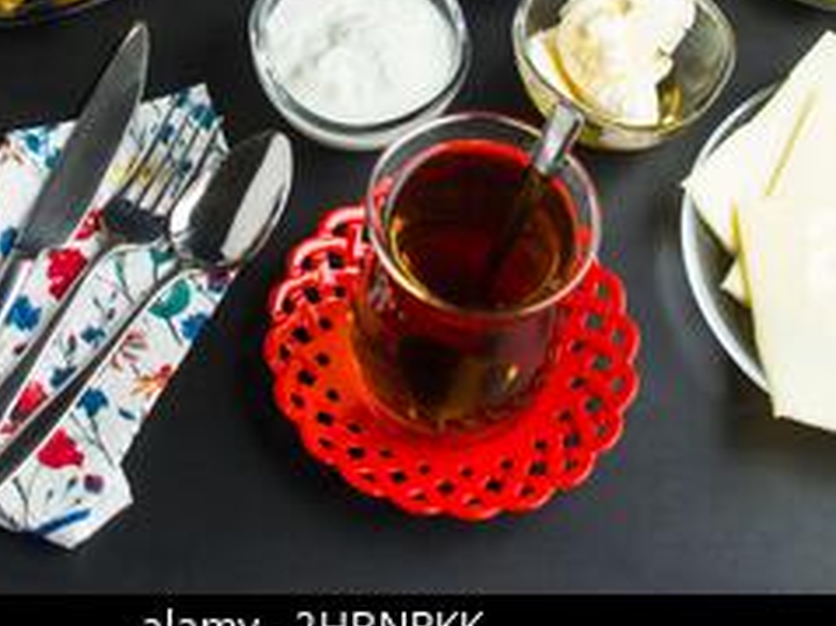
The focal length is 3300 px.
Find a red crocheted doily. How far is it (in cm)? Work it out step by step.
Position in the image: (445, 459)
Opposite edges: (267, 354), (620, 431)
Span in pixels = √((620 − 267)² + (431 − 354)²) = 361 px
Physical span ≈ 11.7 cm
Distance = focal length × physical span / span in pixels = 3300 × 11.7 / 361 = 107.0 cm
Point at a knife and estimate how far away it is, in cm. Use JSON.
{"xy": [8, 281], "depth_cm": 108.7}
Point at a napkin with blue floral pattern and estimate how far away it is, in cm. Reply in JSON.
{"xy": [131, 375], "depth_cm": 108.1}
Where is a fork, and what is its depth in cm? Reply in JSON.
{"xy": [120, 236], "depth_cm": 109.7}
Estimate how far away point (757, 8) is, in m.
1.196
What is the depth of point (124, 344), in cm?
108.6
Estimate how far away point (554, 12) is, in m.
1.165
